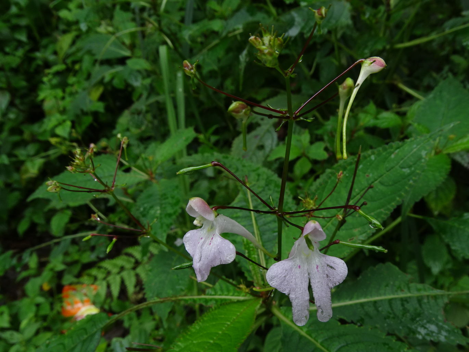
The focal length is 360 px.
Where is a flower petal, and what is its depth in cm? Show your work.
Position in the image: (325, 281)
Endpoints: (321, 320), (327, 255)
Span in the image = √((327 - 321)² + (320 - 255)²) = 65 px
Physical span ≈ 2.1 cm
Depth = focal length · physical span / span in the image = 360 · 2.1 / 65 = 11.6 cm
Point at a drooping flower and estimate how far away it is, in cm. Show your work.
Position in the image: (308, 272)
Endpoints: (305, 323), (310, 221)
Span in the image = √((310 - 305)² + (323 - 221)²) = 102 px
Physical span ≈ 3.2 cm
Depth = focal length · physical span / span in the image = 360 · 3.2 / 102 = 11.3 cm
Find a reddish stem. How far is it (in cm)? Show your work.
Position in the image: (328, 85)
Endpoints: (294, 112), (364, 59)
Span in the image = √((364 - 294)² + (112 - 59)²) = 88 px
Physical span ≈ 2.6 cm
Depth = focal length · physical span / span in the image = 360 · 2.6 / 88 = 10.6 cm
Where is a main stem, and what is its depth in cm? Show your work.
Position in the image: (286, 166)
Endpoints: (278, 258), (289, 77)
Span in the image = √((289 - 278)² + (258 - 77)²) = 181 px
Physical span ≈ 5.8 cm
Depth = focal length · physical span / span in the image = 360 · 5.8 / 181 = 11.5 cm
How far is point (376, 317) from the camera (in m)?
0.175
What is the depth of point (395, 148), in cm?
17.1
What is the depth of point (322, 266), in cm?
11.6
